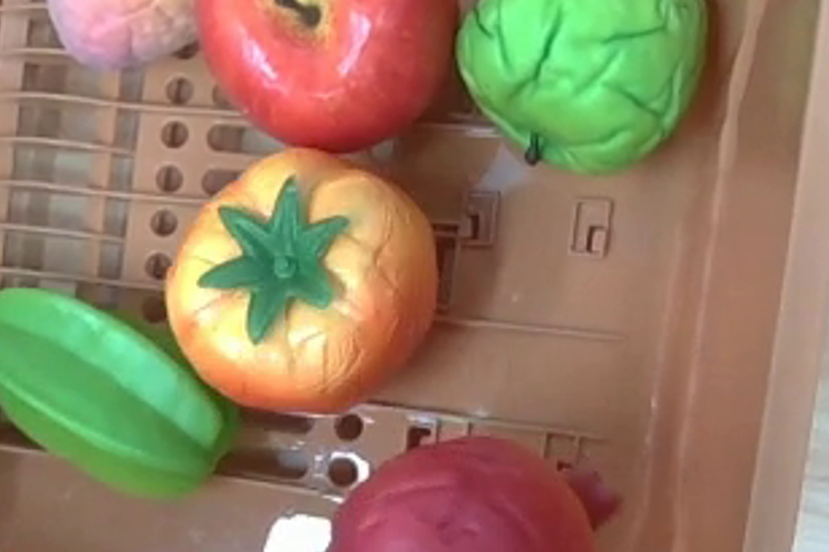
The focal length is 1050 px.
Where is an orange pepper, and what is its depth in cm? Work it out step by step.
Position in the image: (305, 276)
Edge pixels: (207, 382), (399, 190)
Size in the image = √((399 - 207)² + (382 - 190)²) = 272 px
Physical size ≈ 7.9 cm
Depth = focal length · physical size / size in the image = 1050 · 7.9 / 272 = 30.5 cm
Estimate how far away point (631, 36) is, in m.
0.271
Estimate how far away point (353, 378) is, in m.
0.301
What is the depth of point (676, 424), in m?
0.311
